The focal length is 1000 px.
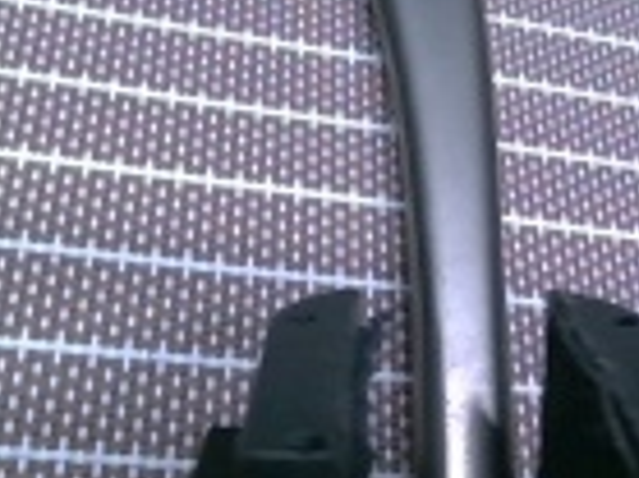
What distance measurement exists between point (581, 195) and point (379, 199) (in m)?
0.030

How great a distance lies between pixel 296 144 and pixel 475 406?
51 millimetres

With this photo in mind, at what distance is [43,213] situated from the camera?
121 millimetres

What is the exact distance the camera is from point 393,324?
11.2 centimetres

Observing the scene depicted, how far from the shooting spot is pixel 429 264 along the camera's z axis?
0.353 feet

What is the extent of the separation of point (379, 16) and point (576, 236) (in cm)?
4.3

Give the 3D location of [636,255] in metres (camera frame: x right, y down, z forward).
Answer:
(0.044, 0.002, 0.137)

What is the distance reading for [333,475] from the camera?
7.1cm

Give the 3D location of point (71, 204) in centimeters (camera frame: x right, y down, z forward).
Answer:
(-3.0, -0.4, 12.2)

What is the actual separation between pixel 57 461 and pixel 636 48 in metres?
0.111

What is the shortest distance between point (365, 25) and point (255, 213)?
0.128ft

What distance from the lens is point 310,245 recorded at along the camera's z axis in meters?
0.126

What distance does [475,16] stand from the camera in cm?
14.6

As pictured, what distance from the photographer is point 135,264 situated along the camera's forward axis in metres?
0.120

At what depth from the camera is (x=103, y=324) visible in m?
0.114

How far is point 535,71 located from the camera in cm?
15.3

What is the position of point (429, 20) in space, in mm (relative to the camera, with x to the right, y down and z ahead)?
(16, -30, 144)
